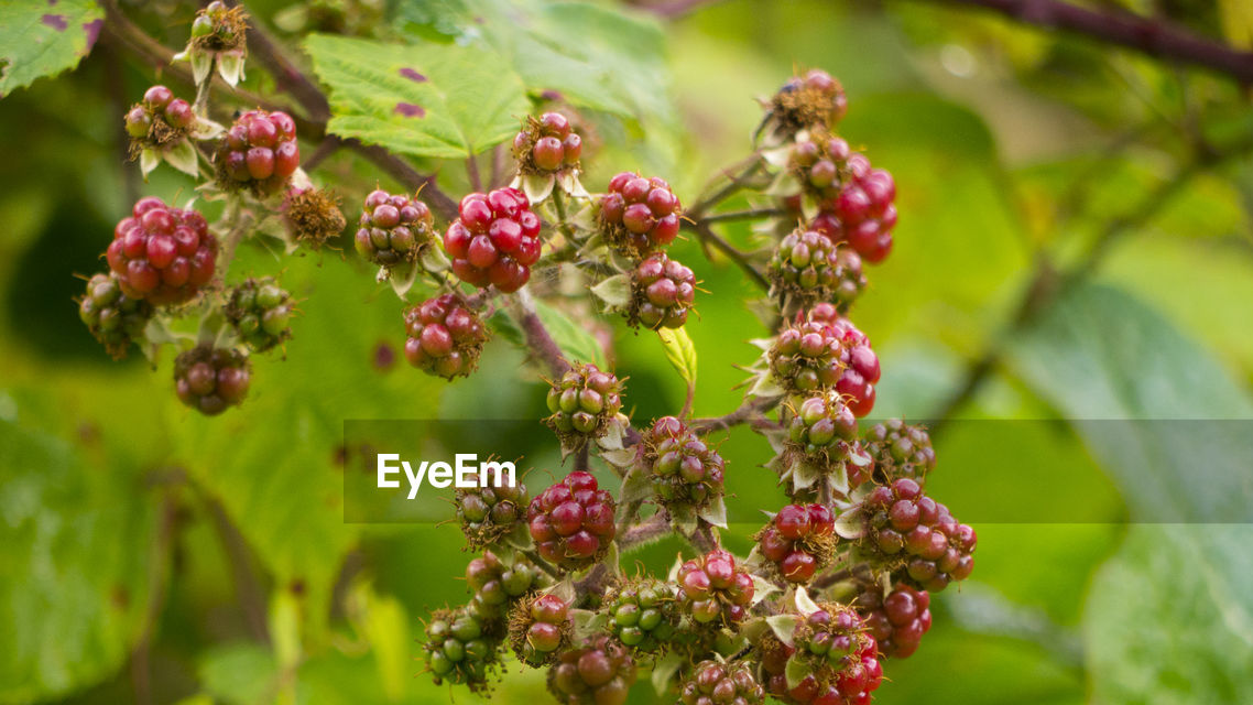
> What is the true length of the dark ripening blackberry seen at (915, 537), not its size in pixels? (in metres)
0.016 m
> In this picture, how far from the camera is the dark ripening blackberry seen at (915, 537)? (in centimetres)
17.7 cm
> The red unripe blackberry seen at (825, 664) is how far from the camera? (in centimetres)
16.9 cm
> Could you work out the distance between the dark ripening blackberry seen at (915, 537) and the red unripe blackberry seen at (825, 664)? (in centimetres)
2.1 cm
